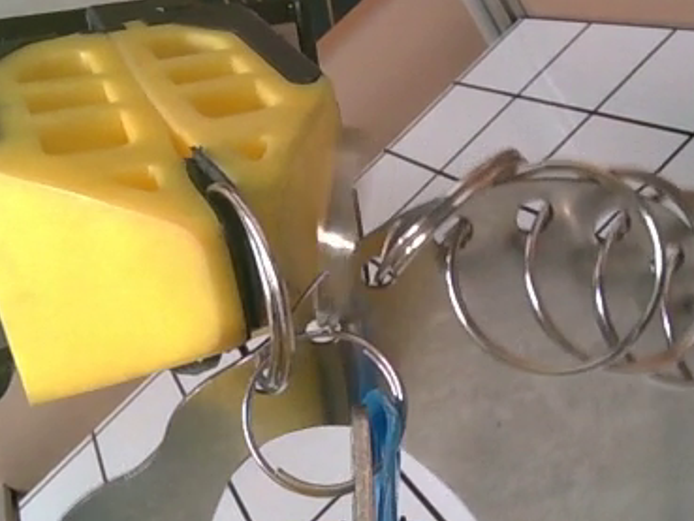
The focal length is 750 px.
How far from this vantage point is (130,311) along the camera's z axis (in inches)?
3.28

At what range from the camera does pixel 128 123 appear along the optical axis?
3.75 inches

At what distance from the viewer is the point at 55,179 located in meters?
0.08

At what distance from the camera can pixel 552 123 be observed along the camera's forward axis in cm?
61.4

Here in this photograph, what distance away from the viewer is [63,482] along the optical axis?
0.69 meters

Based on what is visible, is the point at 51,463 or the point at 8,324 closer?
the point at 8,324

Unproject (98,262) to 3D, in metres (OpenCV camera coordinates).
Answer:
(-0.027, 0.000, 0.082)

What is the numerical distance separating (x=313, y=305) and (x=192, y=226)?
20 millimetres

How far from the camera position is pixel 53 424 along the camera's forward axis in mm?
754

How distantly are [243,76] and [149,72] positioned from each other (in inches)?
0.53

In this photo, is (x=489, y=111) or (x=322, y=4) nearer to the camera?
(x=489, y=111)

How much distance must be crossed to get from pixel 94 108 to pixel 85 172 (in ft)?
0.06

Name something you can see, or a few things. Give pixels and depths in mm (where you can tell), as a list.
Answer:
- keyring (642, 275)
- key (373, 442): 81 mm

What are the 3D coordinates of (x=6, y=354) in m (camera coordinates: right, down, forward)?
(-0.070, 0.019, 0.152)

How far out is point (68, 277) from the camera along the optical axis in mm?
84

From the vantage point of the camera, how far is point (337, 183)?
0.333 ft

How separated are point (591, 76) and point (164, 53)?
571 millimetres

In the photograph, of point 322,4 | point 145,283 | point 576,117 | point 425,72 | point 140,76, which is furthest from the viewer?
point 425,72
